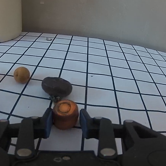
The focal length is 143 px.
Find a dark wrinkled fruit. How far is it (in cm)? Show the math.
Location: (56, 86)
Edge pixels: (41, 85), (72, 88)
Apparent size = sqrt((72 - 41)^2 + (88 - 85)^2) = 31 px
True size: about 4.3 cm
Distance from the camera = focal length * true size / apparent size = 143 * 4.3 / 31 = 19.8 cm
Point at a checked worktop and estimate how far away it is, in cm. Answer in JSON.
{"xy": [108, 66], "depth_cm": 29.2}
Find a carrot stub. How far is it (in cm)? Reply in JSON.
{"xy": [65, 114], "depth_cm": 13.4}
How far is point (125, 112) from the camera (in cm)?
18.9
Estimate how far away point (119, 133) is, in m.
0.089
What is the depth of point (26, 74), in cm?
21.5
